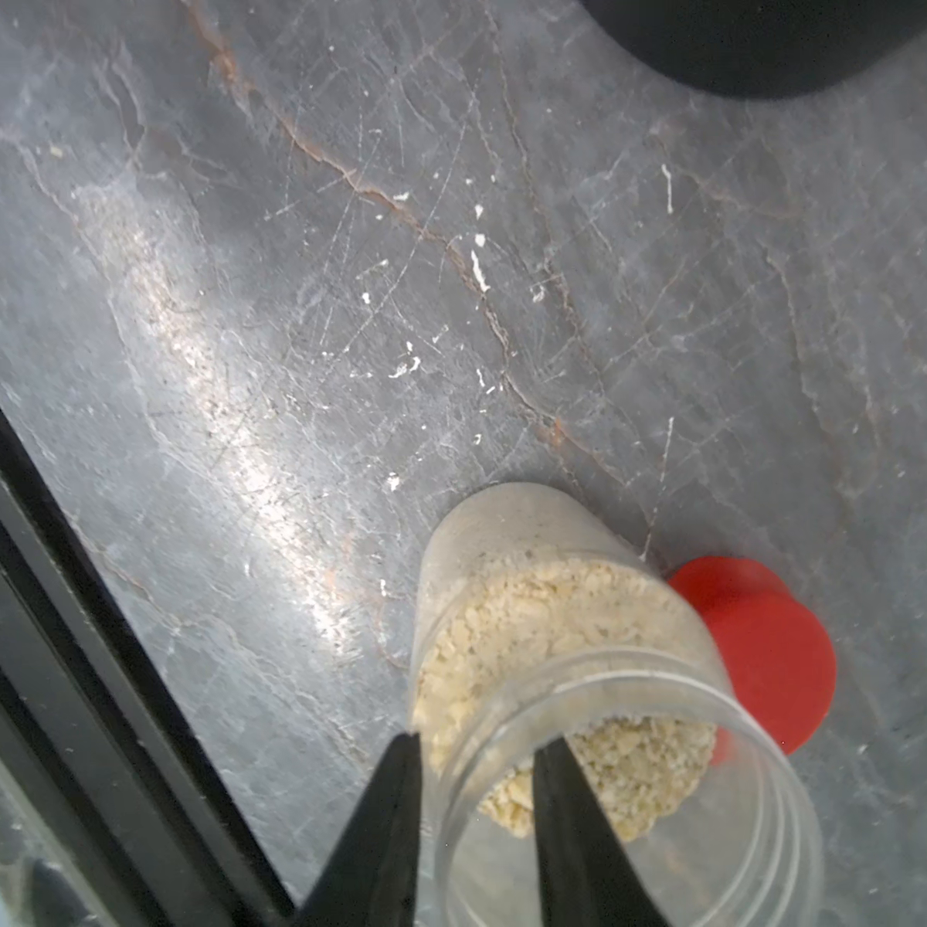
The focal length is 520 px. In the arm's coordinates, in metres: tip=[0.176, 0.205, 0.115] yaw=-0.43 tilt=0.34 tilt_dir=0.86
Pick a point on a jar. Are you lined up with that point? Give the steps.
Jar: at (607, 654)
Spot straight below the gripper: (479, 757)
Offset right in the image ~ 0.024 m
Offset up in the image ~ 0.017 m
Image right, in the arm's axes = (cos(yaw), sin(yaw)) = (cos(-0.43), sin(-0.43)) = (0.909, -0.417)
Image up, in the arm's axes = (-sin(yaw), cos(yaw)) = (0.417, 0.909)
Move = offset right * image right + offset up * image up = 0.024 * (0.909, -0.417) + 0.017 * (0.417, 0.909) = (0.029, 0.005) m
New position = tip + move = (0.176, 0.205) + (0.029, 0.005) = (0.205, 0.210) m
Length of the move = sqrt(0.029**2 + 0.005**2) = 0.029 m
Lined up (within 0.02 m)? 0.029 >= 0.02, so no
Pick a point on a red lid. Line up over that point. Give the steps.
Red lid: at (766, 632)
Spot straight below the gripper: (479, 757)
Offset right in the image ~ 0.112 m
Offset up in the image ~ -0.018 m (measured in the arm's xy plane; from this camera angle, the point appears above the landing spot)
Image right, in the arm's axes = (cos(yaw), sin(yaw)) = (cos(-0.43), sin(-0.43)) = (0.909, -0.417)
Image up, in the arm's axes = (-sin(yaw), cos(yaw)) = (0.417, 0.909)
Move = offset right * image right + offset up * image up = 0.112 * (0.909, -0.417) + (-0.018) * (0.417, 0.909) = (0.094, -0.063) m
New position = tip + move = (0.176, 0.205) + (0.094, -0.063) = (0.270, 0.142) m
Length of the move = sqrt(0.094**2 + (-0.063)**2) = 0.113 m
Lined up before moving (within 0.02 m)? 0.113 >= 0.02, so no
